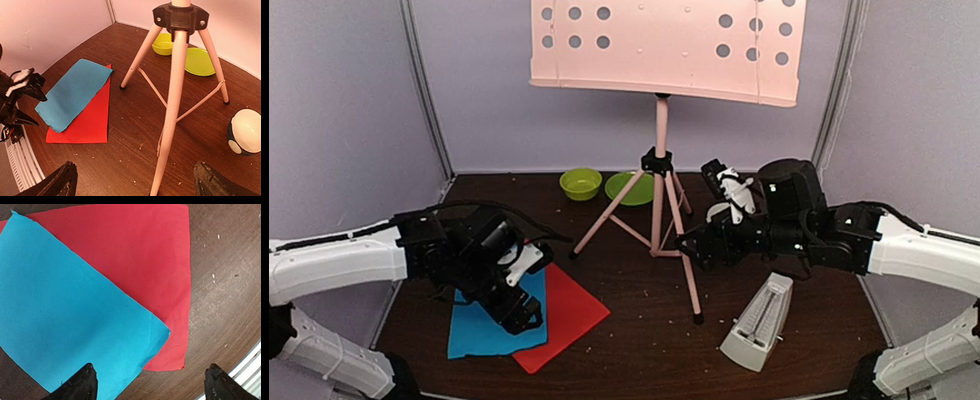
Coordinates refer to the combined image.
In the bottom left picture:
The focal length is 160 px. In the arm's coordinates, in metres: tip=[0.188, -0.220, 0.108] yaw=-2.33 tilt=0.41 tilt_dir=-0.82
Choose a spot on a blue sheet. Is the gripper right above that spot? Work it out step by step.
Blue sheet: pixel (62, 313)
Going straight down, the gripper lands at: (148, 334)
Error right in the picture ≈ -0.109 m
Error up in the picture ≈ 0.021 m
Picture right, in the arm's axes = (cos(yaw), sin(yaw)) = (cos(-2.33), sin(-2.33)) = (-0.688, -0.725)
Picture up, in the arm's axes = (-sin(yaw), cos(yaw)) = (0.725, -0.688)
Move = error right * picture right + error up * picture up = -0.109 * (-0.688, -0.725) + 0.021 * (0.725, -0.688) = (0.090, 0.065) m
Target = tip + move = (0.188, -0.220) + (0.090, 0.065) = (0.278, -0.155) m
Distance to move = sqrt(0.090^2 + 0.065^2) = 0.111 m
Lined up (within 0.02 m)? 0.111 >= 0.02, so no
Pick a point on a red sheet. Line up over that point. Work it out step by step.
Red sheet: pixel (136, 255)
Going straight down, the gripper lands at: (148, 334)
Error right in the picture ≈ -0.015 m
Error up in the picture ≈ 0.090 m
Picture right, in the arm's axes = (cos(yaw), sin(yaw)) = (cos(-2.33), sin(-2.33)) = (-0.688, -0.725)
Picture up, in the arm's axes = (-sin(yaw), cos(yaw)) = (0.725, -0.688)
Move = error right * picture right + error up * picture up = -0.015 * (-0.688, -0.725) + 0.090 * (0.725, -0.688) = (0.076, -0.051) m
Target = tip + move = (0.188, -0.220) + (0.076, -0.051) = (0.264, -0.271) m
Distance to move = sqrt(0.076^2 + (-0.051)^2) = 0.092 m
Lined up already (within 0.02 m)? 0.092 >= 0.02, so no
